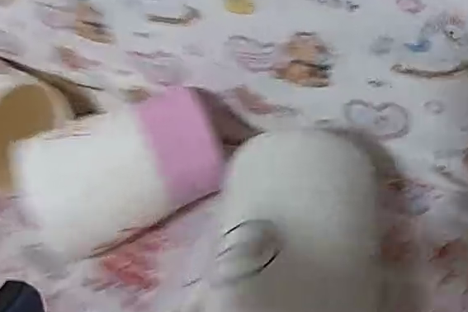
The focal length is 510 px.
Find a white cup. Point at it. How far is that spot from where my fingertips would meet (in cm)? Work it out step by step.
Where the fingertips would meet: at (263, 277), depth ~ 12.9 cm
White cup: at (292, 287), depth ~ 18.3 cm
Forward = object depth - fingertip depth = 18.3 - 12.9 = 5.4 cm
Right of the fingertips ~ 1.1 cm
Down from the fingertips ~ 1.9 cm
Distance = sqrt(forward**2 + right**2 + down**2) = sqrt(5.4**2 + 1.1**2 + 1.9**2) = 5.8 cm
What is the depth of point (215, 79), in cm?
28.5
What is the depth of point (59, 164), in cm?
25.0
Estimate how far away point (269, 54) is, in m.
0.250
